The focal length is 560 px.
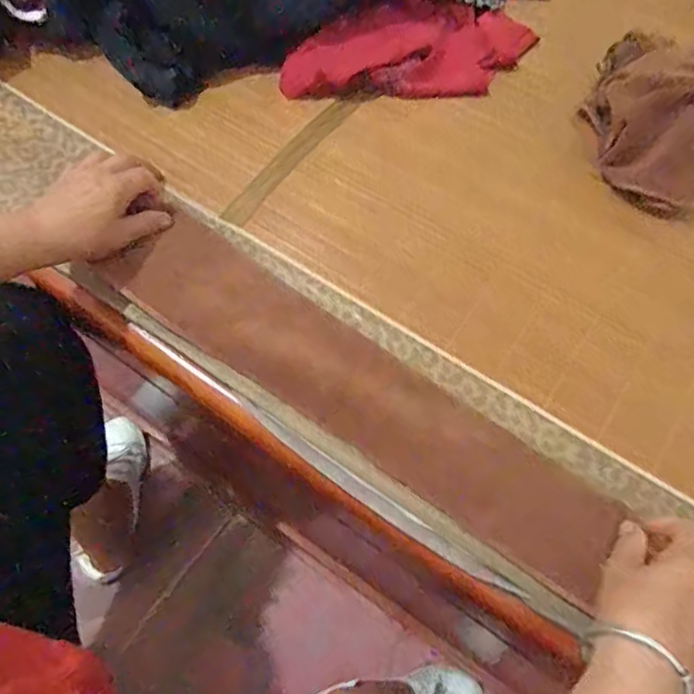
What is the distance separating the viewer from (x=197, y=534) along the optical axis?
33.19 inches

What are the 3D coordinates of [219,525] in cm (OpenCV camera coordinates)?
(-19.4, 27.2, 85.0)

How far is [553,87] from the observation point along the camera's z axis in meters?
0.674

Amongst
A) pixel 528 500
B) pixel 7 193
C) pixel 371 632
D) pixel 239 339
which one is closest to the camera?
pixel 528 500

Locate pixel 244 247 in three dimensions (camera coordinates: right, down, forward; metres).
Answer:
(-0.099, -0.096, 0.539)

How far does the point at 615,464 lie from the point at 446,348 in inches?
6.45

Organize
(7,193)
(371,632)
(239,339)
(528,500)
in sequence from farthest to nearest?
(371,632), (7,193), (239,339), (528,500)

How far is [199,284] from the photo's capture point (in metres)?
0.509

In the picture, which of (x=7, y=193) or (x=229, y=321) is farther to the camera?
(x=7, y=193)

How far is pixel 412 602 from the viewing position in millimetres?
814

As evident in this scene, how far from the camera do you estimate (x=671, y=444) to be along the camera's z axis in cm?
45.7

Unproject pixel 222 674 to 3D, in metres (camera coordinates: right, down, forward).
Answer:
(-0.173, 0.457, 0.779)

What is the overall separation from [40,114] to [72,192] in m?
0.202

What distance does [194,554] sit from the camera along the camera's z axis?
83.6cm

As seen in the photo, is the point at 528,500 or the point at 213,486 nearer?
the point at 528,500

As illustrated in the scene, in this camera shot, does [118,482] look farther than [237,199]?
Yes

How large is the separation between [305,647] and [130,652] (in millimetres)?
244

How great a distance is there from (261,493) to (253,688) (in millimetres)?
262

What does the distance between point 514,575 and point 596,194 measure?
408 millimetres

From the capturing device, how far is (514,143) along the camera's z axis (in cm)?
62.1

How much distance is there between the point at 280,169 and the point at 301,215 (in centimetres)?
6.4

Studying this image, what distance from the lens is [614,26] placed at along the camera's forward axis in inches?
29.38

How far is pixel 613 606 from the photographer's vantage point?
1.155 feet
